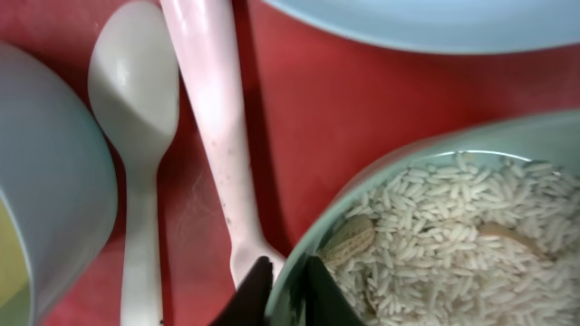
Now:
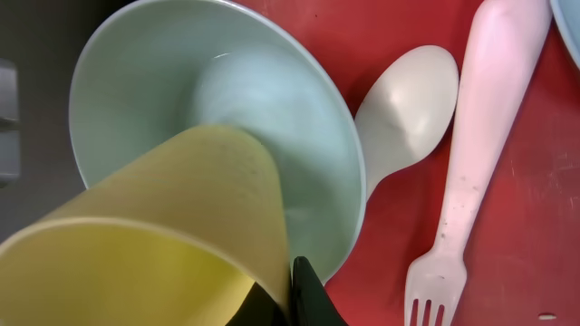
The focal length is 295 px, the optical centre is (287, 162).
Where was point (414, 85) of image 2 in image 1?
[127, 51]
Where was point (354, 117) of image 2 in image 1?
[93, 105]
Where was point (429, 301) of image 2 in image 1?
hidden
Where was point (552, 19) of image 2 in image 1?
out of view
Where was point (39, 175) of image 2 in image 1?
out of view
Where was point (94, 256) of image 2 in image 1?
out of view
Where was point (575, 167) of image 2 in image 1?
[324, 99]
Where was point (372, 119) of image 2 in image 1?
[107, 102]
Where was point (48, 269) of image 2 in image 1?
out of view
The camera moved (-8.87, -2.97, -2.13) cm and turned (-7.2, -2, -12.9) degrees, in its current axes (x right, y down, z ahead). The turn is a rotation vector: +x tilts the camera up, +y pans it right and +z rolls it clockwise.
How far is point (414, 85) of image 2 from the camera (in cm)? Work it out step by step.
In image 1: (127, 51)
Lens distortion: small
Without the rotation = (127, 51) rotated by (7.2, 2, 12.9) degrees = (164, -25)
Disparity in x = 164 − 414 = -250 px
Pixels from centre = 164 − 287 = -123 px
Depth = (focal length × move right − pixels from centre × move ahead) / disparity = (295 × (-8.87) − (-123) × (-2.13)) / (-250) = (-2616.65 − 261.99) / (-250) = -2878.64 / (-250) = 11.5 cm
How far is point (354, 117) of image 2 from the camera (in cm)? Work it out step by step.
In image 1: (93, 105)
Lens distortion: small
Without the rotation = (93, 105) rotated by (7.2, 2, 12.9) degrees = (122, 25)
Disparity in x = 122 − 354 = -232 px
Pixels from centre = 122 − 287 = -165 px
Depth = (focal length × move right − pixels from centre × move ahead) / disparity = (295 × (-8.87) − (-165) × (-2.13)) / (-232) = (-2616.65 − 351.45) / (-232) = -2968.1 / (-232) = 12.8 cm
